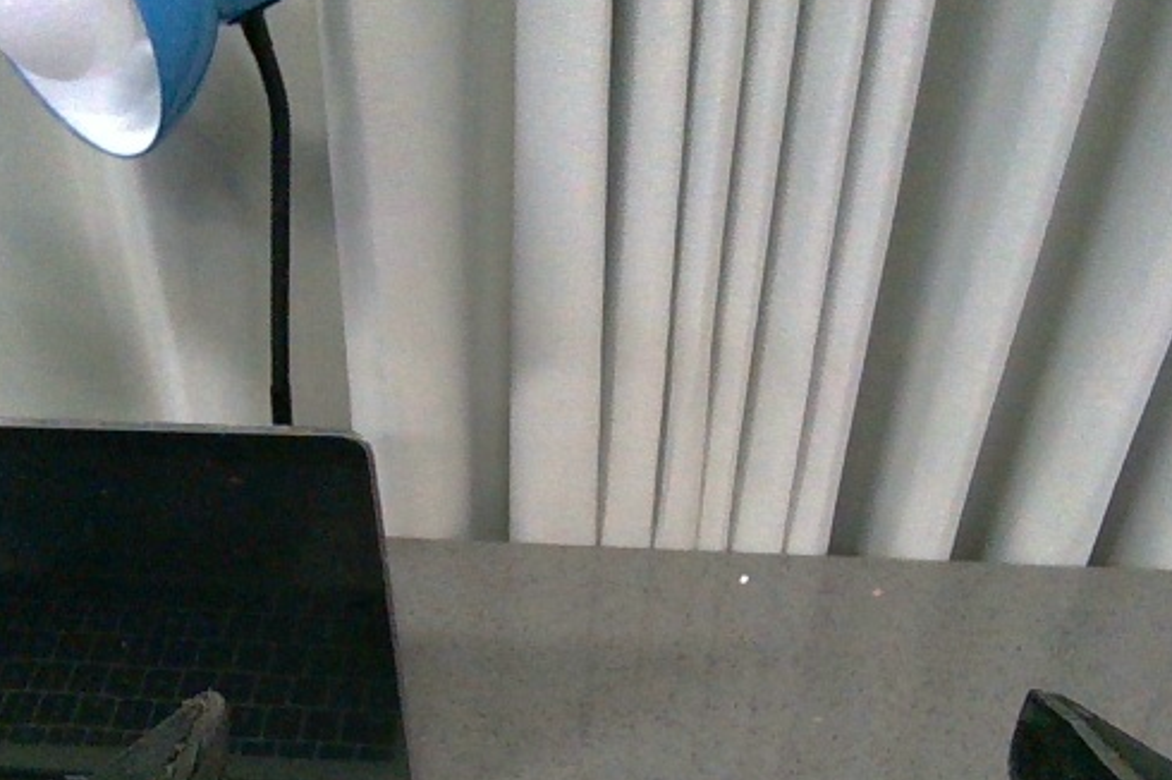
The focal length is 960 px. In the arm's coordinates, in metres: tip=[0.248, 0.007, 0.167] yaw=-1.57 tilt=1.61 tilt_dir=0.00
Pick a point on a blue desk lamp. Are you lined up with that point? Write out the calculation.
Blue desk lamp: pixel (106, 13)
Where the gripper would land, going straight down: below the image
Error right in the image ≈ -0.167 m
Error up in the image ≈ 0.321 m
Image right, in the arm's axes = (cos(yaw), sin(yaw)) = (cos(-1.57), sin(-1.57)) = (0.001, -1.000)
Image up, in the arm's axes = (-sin(yaw), cos(yaw)) = (1.000, 0.001)
Move = error right × image right + error up × image up = -0.167 × (0.001, -1.000) + 0.321 × (1.000, 0.001) = (0.321, 0.167) m
Target = tip + move = (0.248, 0.007) + (0.321, 0.167) = (0.569, 0.174) m
Length of the move = √(0.321² + 0.167²) = 0.362 m
Lined up (within 0.02 m)? 0.362 ≥ 0.02, so no
